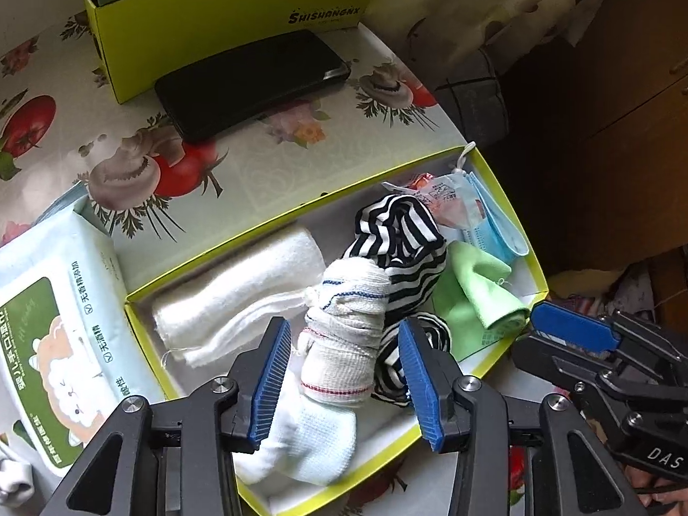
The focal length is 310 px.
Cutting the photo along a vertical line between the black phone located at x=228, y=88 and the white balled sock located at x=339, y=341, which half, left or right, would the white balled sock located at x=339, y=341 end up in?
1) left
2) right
2)
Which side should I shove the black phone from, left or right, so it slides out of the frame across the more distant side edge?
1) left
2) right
1)
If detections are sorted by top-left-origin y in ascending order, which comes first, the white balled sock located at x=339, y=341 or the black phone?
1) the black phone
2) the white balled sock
1)
